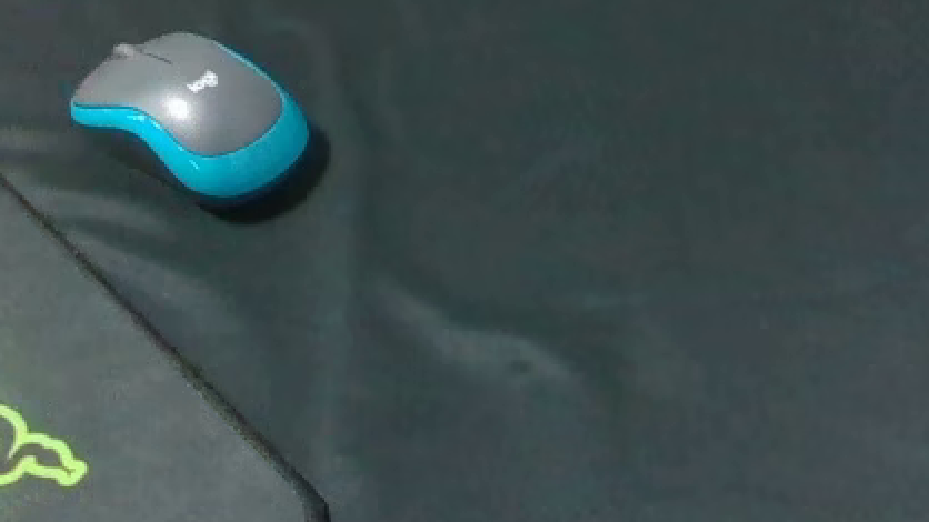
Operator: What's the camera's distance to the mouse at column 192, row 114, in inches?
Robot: 18.3 inches
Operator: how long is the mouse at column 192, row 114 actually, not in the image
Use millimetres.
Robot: 81 millimetres
